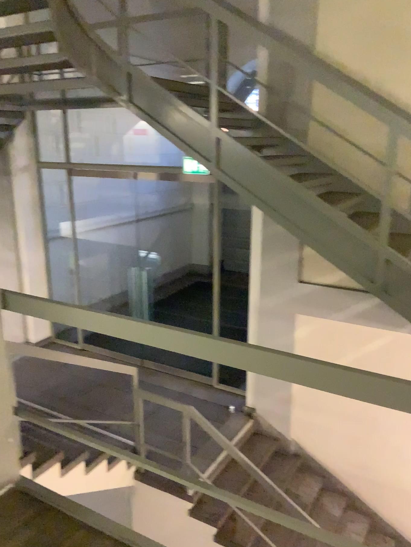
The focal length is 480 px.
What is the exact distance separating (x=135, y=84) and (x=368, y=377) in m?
3.29

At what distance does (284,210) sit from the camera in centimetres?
356

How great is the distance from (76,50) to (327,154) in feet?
8.35

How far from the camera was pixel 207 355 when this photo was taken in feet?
5.01

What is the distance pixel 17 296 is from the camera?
6.37ft

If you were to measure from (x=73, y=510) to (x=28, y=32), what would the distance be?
11.4 ft

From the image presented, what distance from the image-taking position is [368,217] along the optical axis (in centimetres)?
431

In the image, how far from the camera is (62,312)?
1876 mm

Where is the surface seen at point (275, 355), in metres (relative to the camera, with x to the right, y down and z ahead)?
(0.21, 0.24, 1.42)

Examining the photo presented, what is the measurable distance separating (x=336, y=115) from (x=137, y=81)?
1984 mm

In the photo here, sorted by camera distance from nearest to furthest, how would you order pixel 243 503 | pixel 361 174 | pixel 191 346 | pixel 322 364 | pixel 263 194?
pixel 322 364
pixel 191 346
pixel 243 503
pixel 263 194
pixel 361 174

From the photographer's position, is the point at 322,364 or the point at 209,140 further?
the point at 209,140

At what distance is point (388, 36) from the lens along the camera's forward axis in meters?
4.31

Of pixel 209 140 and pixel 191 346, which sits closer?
pixel 191 346

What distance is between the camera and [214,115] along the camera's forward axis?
3.61 m

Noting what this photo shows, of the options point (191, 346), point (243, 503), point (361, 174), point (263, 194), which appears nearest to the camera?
point (191, 346)

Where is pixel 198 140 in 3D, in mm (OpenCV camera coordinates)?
(-56, -1042, 3746)

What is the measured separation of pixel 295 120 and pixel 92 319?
3.75 m

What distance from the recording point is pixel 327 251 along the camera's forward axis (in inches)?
134

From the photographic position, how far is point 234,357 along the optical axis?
4.83 ft

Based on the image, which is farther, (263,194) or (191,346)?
(263,194)

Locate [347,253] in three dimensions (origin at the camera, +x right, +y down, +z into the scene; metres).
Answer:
(0.99, -0.14, 3.37)

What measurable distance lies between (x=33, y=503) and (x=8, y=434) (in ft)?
1.06
